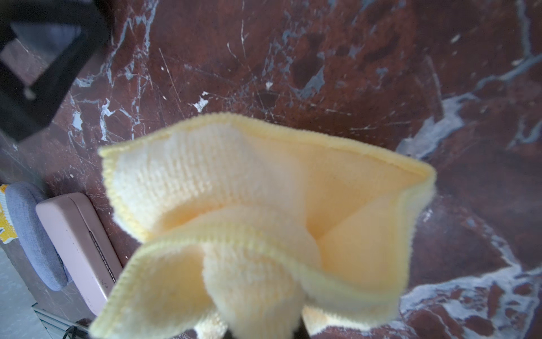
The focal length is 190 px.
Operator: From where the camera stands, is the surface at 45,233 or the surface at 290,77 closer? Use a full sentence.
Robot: Between the surface at 45,233 and the surface at 290,77, the one that comes first in depth is the surface at 290,77.
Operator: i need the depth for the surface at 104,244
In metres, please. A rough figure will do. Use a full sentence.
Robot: In this image, the depth of the surface at 104,244 is roughly 0.24 meters.
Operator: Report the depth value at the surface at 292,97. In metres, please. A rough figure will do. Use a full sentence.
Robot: The estimated depth of the surface at 292,97 from the camera is 0.11 meters.
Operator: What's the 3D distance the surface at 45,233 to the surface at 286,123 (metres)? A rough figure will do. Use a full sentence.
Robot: A straight line from the surface at 45,233 to the surface at 286,123 would be 0.36 meters long.
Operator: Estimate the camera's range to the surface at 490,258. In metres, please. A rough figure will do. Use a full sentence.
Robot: The distance from the camera to the surface at 490,258 comes out to 0.10 meters.
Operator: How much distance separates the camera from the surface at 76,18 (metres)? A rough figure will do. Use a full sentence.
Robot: From the lens, the surface at 76,18 is about 0.12 meters away.
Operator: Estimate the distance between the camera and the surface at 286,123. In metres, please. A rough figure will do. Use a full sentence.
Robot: Seen from the camera, the surface at 286,123 lies at a depth of 0.12 meters.
